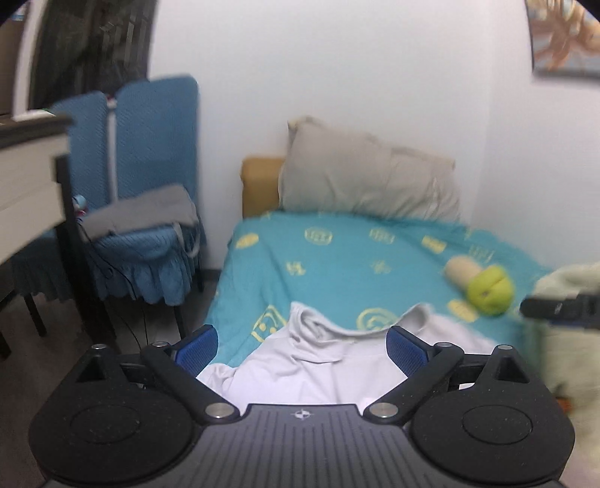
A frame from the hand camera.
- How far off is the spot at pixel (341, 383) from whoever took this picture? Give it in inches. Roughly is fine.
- 11in
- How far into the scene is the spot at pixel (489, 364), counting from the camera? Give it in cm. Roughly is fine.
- 7cm
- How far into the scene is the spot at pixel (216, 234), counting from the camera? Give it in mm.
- 1119mm
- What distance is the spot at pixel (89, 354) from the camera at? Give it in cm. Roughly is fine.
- 7cm
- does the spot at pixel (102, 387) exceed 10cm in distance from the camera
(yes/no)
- no
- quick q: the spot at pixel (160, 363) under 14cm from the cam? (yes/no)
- yes
